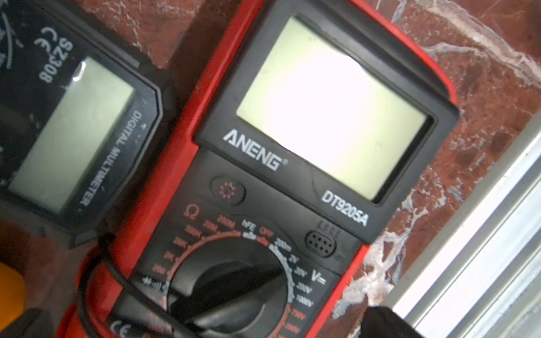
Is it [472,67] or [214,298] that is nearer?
[214,298]

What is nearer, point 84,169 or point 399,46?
point 84,169

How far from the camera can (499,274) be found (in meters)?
0.204

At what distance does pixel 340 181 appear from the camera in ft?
0.401

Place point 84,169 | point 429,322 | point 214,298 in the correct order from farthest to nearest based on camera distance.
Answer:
point 429,322 > point 214,298 > point 84,169

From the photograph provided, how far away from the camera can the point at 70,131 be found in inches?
3.48

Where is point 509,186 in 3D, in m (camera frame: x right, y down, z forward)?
(0.116, 0.007, 0.190)

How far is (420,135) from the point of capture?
126 millimetres

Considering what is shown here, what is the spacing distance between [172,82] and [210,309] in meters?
0.075

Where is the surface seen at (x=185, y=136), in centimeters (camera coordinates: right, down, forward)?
(-2.9, -1.0, 10.3)

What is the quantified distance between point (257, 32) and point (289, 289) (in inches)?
3.43

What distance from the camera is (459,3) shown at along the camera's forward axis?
0.512 ft

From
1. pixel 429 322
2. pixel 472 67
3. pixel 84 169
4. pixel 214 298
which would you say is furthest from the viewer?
pixel 429 322

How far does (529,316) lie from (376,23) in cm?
18.8

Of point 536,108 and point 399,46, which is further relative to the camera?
point 536,108

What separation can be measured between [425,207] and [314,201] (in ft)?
0.280

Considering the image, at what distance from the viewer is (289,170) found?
0.114 meters

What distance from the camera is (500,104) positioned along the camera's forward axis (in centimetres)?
17.7

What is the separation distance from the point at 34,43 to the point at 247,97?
0.065 meters

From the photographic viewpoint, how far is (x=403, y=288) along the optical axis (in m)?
0.191

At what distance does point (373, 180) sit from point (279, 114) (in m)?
0.043

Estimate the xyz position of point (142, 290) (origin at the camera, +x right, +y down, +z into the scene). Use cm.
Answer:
(-4.4, 3.9, 10.7)

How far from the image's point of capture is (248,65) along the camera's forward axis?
0.100 meters
